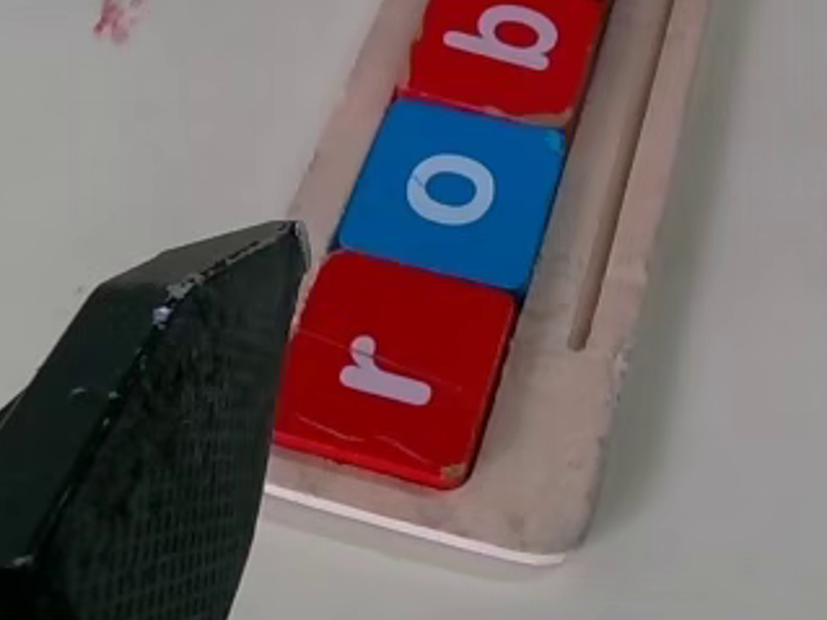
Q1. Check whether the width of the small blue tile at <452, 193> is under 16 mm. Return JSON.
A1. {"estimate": false}

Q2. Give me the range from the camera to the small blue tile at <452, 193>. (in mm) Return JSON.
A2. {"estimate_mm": 165}

